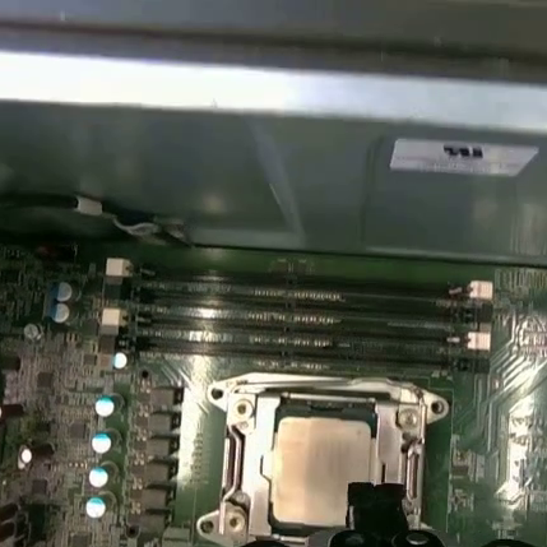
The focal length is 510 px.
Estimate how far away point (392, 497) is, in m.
0.14
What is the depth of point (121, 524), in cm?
21.1
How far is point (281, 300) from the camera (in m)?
0.22
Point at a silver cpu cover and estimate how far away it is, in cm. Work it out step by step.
Pixel: (307, 436)
Edge pixels: (225, 458), (423, 467)
Size in the image = √((423 − 225)² + (467 − 458)²) = 198 px
Real size ≈ 8.2 cm
Distance = focal length × real size / size in the image = 510 × 8.2 / 198 = 21.1 cm
